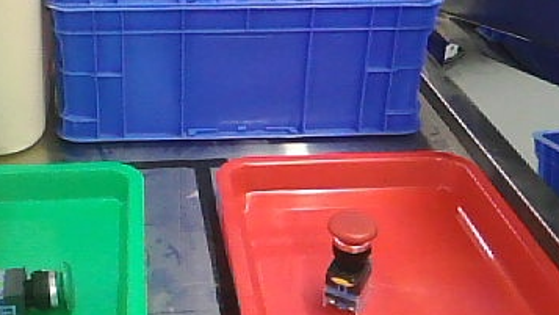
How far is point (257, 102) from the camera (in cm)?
86.0
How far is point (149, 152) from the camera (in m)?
0.87
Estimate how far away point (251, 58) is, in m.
0.84
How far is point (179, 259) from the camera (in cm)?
69.1
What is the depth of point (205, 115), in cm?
86.4
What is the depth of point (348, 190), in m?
0.78
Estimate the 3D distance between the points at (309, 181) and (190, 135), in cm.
15.6
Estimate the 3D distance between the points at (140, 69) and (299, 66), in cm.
17.4
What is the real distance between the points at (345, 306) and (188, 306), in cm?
12.8
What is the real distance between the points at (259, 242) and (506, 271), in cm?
21.5
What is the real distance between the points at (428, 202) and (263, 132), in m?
0.20
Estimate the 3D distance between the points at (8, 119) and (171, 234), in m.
0.22
